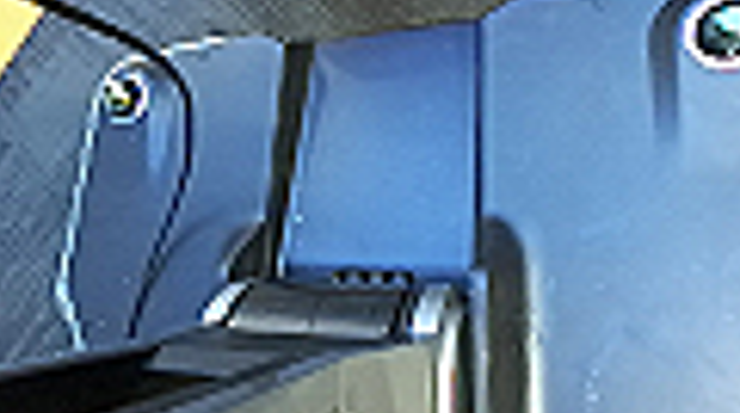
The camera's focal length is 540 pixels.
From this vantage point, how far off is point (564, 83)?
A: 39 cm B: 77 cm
A
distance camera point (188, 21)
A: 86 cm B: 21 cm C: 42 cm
A
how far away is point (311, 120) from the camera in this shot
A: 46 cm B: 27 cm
A
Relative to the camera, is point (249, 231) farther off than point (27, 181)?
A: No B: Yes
A
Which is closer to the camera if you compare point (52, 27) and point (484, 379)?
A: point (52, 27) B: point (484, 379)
B
